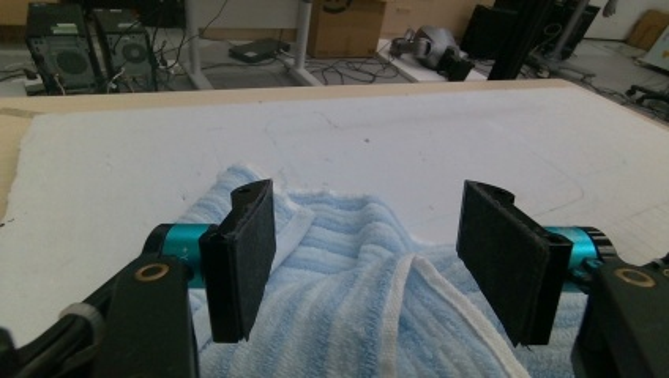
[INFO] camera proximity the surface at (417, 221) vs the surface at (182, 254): The surface at (182, 254).
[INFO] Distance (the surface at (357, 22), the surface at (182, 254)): 2558 mm.
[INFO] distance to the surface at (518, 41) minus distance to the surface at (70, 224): 1153 mm.
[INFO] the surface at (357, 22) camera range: 2348 mm.
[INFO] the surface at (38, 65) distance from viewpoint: 1141 mm.
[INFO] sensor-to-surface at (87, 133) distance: 278 mm.
